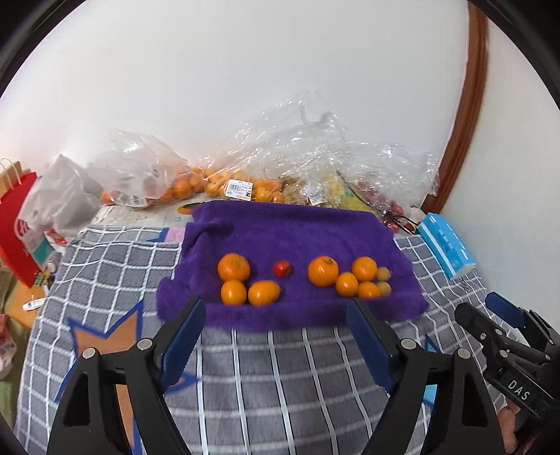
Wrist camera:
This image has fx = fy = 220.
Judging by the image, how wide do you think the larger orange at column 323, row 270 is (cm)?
4.4 centimetres, roughly.

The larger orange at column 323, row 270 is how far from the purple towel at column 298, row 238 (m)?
It comes to 0.104 metres.

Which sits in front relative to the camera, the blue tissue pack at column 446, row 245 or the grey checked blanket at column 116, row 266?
It's the grey checked blanket.

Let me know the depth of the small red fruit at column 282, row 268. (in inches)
Around 11.6 inches.

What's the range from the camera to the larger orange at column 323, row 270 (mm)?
Somewhere near 285 millimetres.

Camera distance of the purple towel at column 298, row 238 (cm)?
It's about 37.4 centimetres away.

